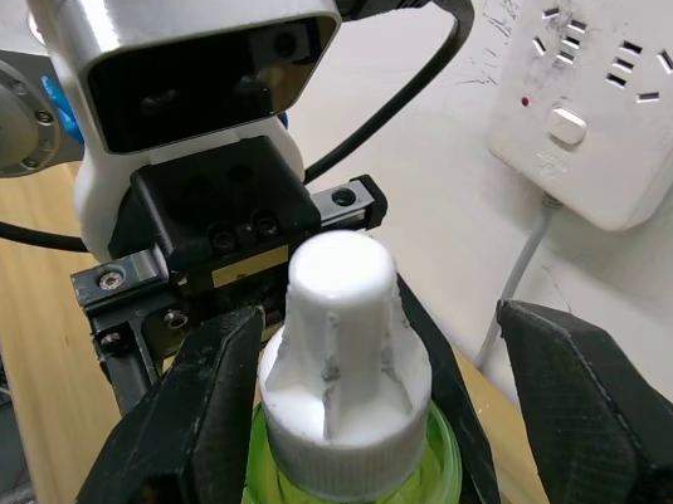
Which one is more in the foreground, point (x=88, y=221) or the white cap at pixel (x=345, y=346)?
the white cap at pixel (x=345, y=346)

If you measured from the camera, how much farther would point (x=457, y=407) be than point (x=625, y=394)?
about 38 mm

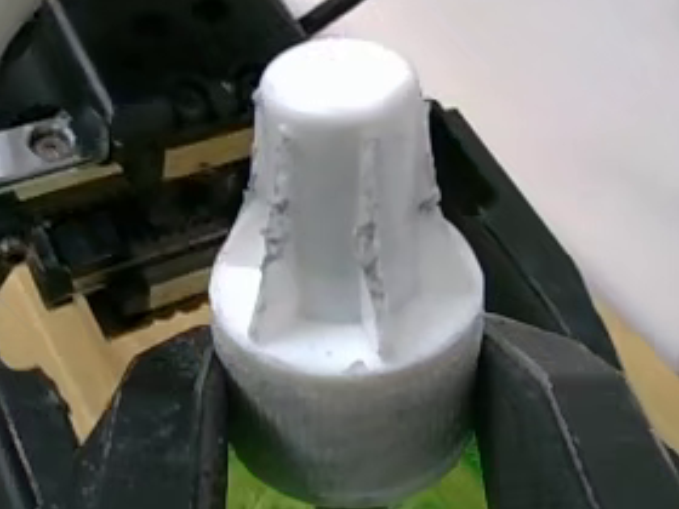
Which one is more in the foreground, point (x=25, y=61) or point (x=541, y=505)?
point (x=541, y=505)

